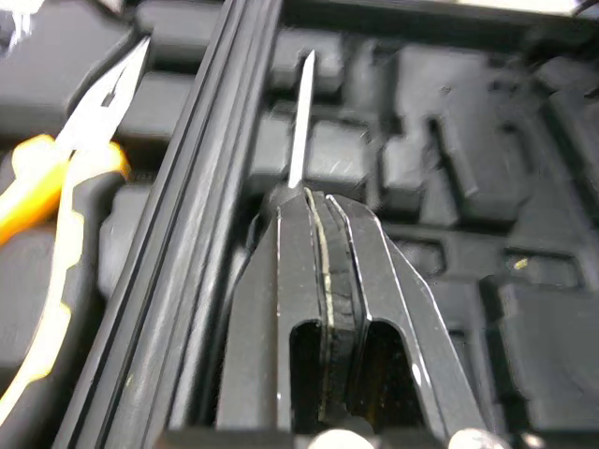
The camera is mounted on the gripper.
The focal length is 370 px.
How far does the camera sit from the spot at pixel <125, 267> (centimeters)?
8.5 centimeters

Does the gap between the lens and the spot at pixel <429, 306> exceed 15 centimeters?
no

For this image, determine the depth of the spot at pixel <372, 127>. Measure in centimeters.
13.6 centimeters

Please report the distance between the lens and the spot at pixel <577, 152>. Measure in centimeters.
13.1 centimeters

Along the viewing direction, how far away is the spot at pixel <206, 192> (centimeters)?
9.8 centimeters

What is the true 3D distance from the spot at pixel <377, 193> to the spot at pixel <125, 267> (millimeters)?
76 millimeters

